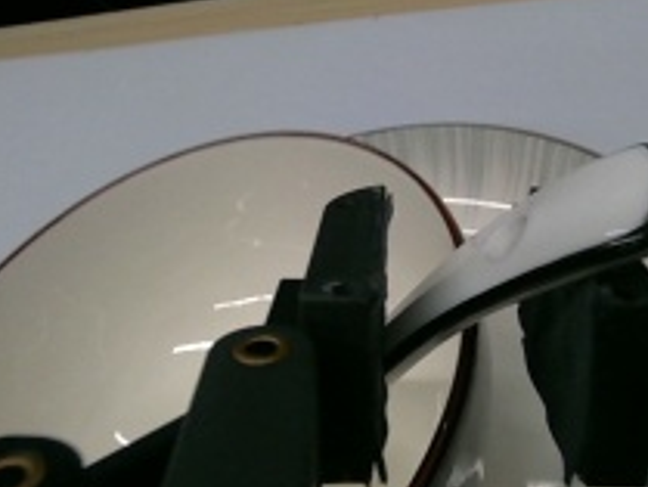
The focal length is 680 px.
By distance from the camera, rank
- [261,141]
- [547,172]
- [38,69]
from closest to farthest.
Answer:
1. [261,141]
2. [547,172]
3. [38,69]

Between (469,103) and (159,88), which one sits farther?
(159,88)

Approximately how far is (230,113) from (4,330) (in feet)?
0.604

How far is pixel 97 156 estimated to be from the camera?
331 mm

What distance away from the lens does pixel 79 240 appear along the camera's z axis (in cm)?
16.4

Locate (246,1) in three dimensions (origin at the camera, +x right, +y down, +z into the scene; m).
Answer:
(-0.054, -0.168, 0.465)

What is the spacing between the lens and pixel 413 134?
0.215m

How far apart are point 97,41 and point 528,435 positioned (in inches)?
17.08

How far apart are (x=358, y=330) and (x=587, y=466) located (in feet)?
0.105

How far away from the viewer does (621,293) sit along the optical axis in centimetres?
7.3

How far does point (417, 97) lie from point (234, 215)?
140mm

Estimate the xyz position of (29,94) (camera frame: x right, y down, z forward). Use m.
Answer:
(-0.174, -0.089, 0.411)

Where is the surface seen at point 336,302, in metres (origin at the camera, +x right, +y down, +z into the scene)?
(0.001, 0.006, 0.074)

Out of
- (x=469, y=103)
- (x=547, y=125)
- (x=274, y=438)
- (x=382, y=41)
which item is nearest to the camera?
(x=274, y=438)

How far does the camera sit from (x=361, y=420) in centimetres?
7.8

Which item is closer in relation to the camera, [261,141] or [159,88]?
[261,141]

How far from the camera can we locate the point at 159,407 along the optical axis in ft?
0.548

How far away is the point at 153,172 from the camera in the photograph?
0.545ft

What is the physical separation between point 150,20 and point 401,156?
338 mm

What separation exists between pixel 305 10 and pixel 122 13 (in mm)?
169

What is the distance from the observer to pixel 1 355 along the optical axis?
153 millimetres

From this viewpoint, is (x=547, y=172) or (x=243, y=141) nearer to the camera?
(x=243, y=141)

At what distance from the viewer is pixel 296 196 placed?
159 millimetres
